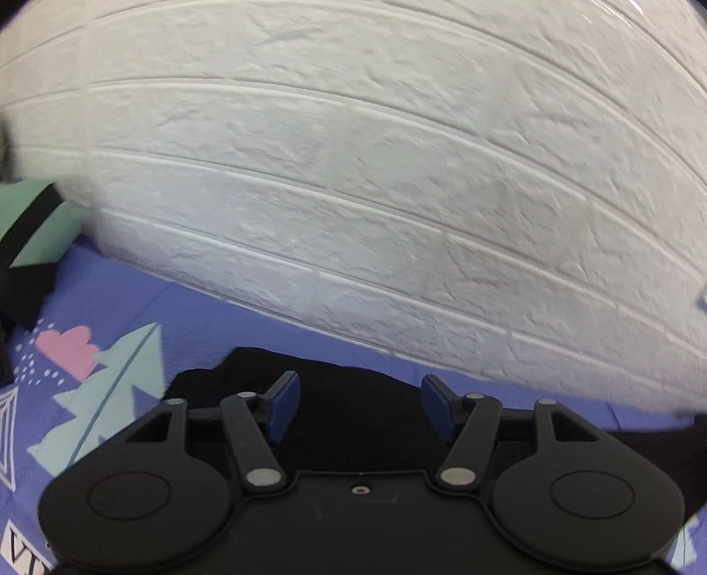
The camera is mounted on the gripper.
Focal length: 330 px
Q: Camera-to-white brick-pattern wall @ 354,177 range? Tell me briefly.
A: 236 mm or so.
Q: Is the point at 621,187 set back farther from the camera than the purple patterned sheet @ 133,319?
A: No
Q: What is the distance between the camera and the point at 90,320? Answer in a sentence.
A: I'd say 228 mm.
Q: Not the pixel distance, the real one: how far is the point at 90,320 from the white brick-pattern wall @ 354,177? Answer in a sentence.
A: It comes to 269 mm.
Q: Need depth of the point at 246,174 from the camera. Answer in a sentence.
A: Its depth is about 248 mm.
